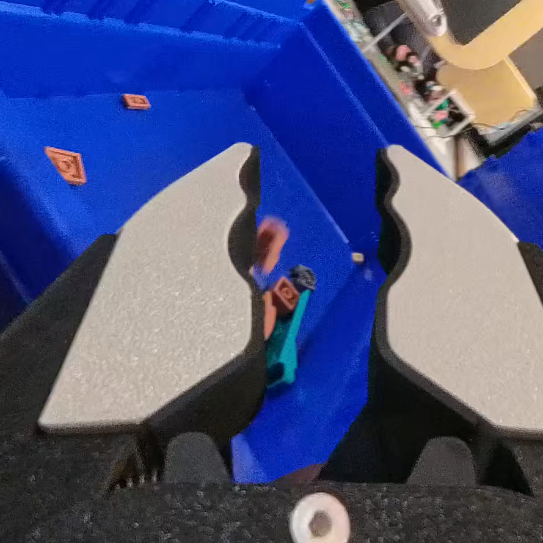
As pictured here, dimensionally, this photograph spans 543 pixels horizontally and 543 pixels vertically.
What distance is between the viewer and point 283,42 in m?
0.373

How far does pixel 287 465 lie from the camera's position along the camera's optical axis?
190 mm

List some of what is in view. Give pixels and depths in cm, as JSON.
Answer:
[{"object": "blue bin", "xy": [116, 54], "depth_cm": 24.2}]

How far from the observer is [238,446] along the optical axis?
16.2cm

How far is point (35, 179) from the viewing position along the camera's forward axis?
0.152m

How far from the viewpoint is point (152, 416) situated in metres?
0.069

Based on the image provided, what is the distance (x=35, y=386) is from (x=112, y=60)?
0.217 meters

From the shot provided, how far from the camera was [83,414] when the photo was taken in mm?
70

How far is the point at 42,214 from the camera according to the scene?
0.496ft

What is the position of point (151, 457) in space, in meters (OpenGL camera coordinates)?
(-0.015, -0.023, -0.072)

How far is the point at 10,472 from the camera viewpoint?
0.215ft

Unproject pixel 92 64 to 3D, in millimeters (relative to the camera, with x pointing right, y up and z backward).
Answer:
(-88, 104, -238)
